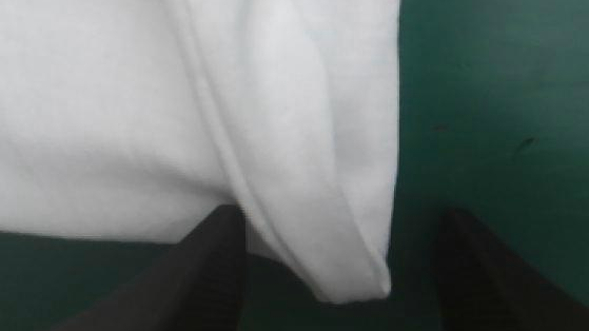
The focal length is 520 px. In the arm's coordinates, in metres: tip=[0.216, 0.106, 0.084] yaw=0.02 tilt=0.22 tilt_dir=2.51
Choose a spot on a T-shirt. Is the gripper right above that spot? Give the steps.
T-shirt: at (348, 269)
Going straight down, the gripper lands at: (341, 244)
Gap right in the image ≈ 0.003 m
Gap up in the image ≈ -0.003 m
Image right, in the arm's axes = (cos(yaw), sin(yaw)) = (cos(0.02), sin(0.02)) = (1.000, 0.020)
Image up, in the arm's axes = (-sin(yaw), cos(yaw)) = (-0.020, 1.000)
Move = gap right · image right + gap up · image up = 0.003 · (1.000, 0.020) + (-0.003) · (-0.020, 1.000) = (0.003, -0.003) m
Target = tip + move = (0.216, 0.106) + (0.003, -0.003) = (0.219, 0.103) m
Length of the move = √(0.003² + (-0.003)²) = 0.004 m
Lined up (within 0.02 m)? 0.004 < 0.02, so yes
